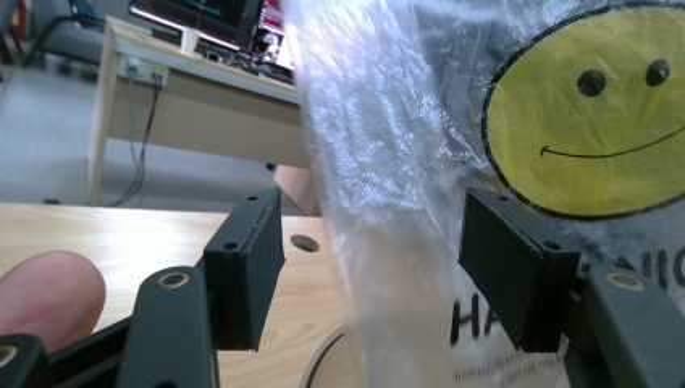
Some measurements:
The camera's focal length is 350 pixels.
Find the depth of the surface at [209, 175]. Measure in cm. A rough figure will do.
The camera is 225 cm from the surface at [209, 175].

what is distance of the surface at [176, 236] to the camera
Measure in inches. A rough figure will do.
The depth is 18 in.

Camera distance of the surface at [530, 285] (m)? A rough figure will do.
0.07 m or so.

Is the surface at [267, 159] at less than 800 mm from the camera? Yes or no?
No.

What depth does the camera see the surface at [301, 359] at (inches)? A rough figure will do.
Its depth is about 14 in.

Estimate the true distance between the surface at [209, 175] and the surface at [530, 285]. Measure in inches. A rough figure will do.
Approximately 93 in.

